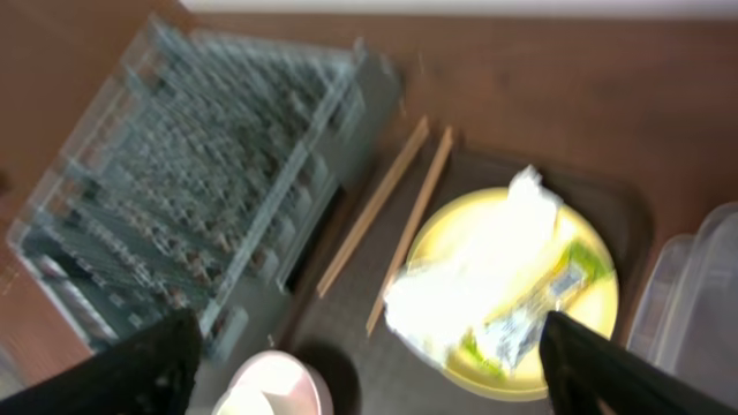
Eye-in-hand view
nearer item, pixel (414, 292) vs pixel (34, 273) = pixel (414, 292)
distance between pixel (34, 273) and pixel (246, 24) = 21.8 in
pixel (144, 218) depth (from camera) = 24.4 in
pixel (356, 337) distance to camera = 15.9 in
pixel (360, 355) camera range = 15.6 in
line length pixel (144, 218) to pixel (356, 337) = 17.1 in
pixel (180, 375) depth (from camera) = 3.4 in
